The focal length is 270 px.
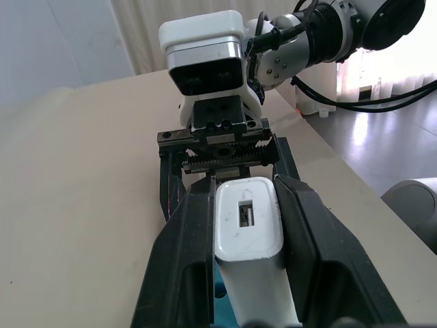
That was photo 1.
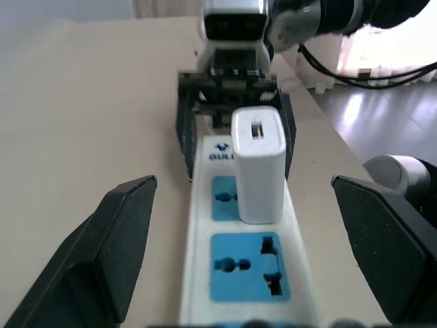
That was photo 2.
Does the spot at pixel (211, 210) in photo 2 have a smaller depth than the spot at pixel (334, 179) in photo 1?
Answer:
yes
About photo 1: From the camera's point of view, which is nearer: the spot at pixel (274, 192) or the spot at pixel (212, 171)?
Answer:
the spot at pixel (274, 192)
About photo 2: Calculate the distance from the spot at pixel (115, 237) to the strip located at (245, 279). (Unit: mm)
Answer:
about 68mm
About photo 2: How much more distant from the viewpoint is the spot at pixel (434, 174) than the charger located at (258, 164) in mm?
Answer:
about 222mm
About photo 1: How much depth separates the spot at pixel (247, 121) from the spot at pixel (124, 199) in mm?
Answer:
about 59mm
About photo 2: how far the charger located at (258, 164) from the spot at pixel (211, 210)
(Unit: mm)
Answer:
about 43mm
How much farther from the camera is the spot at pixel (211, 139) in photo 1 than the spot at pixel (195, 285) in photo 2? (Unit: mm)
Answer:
52mm
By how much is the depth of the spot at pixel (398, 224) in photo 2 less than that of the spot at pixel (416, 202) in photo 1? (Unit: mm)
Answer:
259mm
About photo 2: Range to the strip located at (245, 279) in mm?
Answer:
about 115mm
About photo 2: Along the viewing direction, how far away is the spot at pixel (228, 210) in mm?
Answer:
about 143mm
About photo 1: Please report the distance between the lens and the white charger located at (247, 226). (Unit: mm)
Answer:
about 82mm
